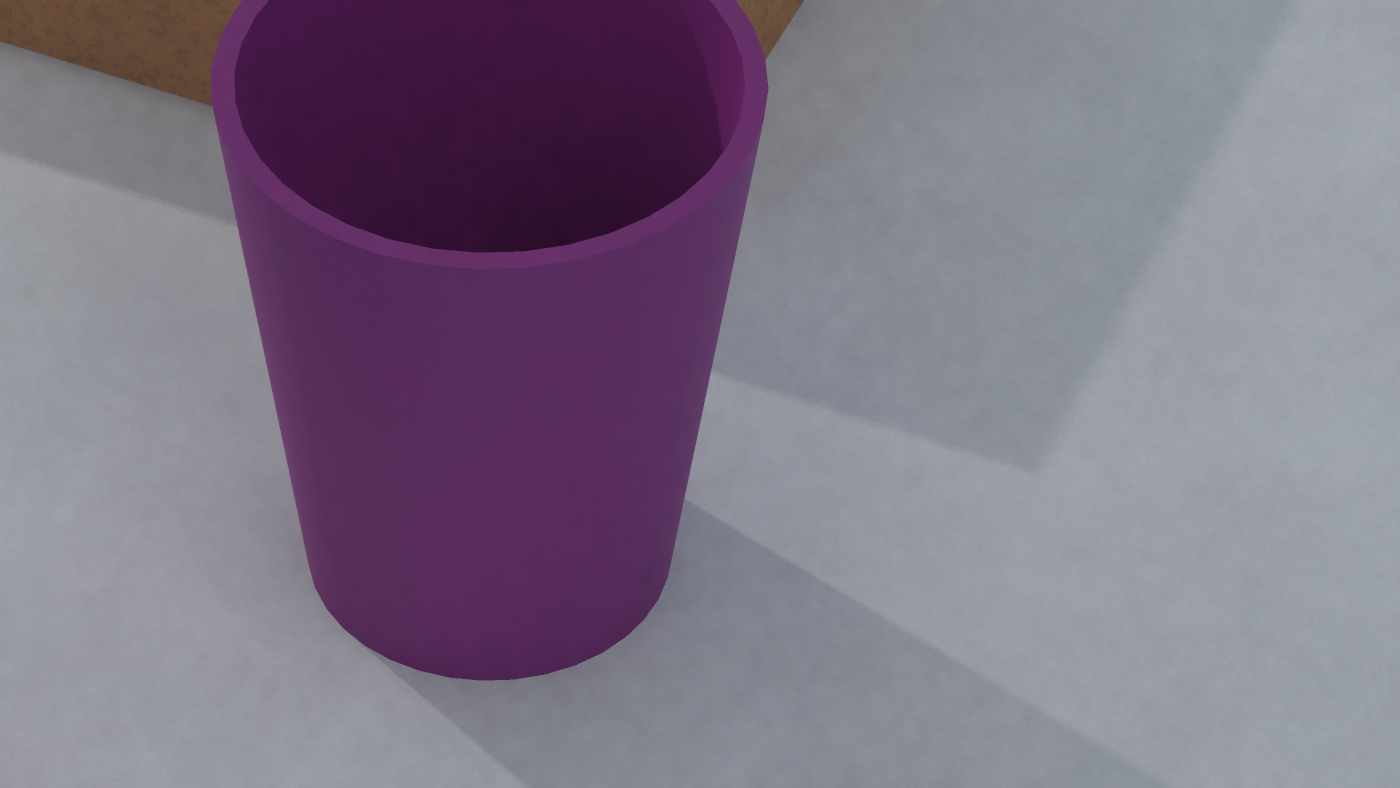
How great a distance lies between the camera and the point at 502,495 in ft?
2.690

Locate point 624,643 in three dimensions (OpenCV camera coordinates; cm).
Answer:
(-1.0, 3.4, 85.7)

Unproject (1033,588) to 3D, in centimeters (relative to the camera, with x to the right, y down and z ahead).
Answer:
(4.6, 2.7, 86.6)

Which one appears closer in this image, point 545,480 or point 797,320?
point 545,480

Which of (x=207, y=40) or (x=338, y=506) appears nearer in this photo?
(x=338, y=506)

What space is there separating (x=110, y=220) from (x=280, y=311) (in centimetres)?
11.0

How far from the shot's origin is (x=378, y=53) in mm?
841

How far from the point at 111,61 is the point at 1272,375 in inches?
7.06

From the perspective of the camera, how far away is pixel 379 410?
811 millimetres

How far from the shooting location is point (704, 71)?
828 mm

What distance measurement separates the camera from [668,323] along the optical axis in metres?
0.807

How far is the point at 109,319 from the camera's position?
35.46 inches

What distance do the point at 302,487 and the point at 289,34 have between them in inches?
2.42

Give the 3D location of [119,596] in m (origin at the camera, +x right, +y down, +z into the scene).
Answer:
(-0.079, 0.028, 0.861)

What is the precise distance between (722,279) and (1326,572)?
0.106 meters

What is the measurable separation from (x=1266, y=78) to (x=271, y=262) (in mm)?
200

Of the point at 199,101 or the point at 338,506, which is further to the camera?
the point at 199,101

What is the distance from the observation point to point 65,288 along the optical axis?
905mm

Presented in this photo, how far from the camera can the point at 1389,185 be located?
3.043 feet

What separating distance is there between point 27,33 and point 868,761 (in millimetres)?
187

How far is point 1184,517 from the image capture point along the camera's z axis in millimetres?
877
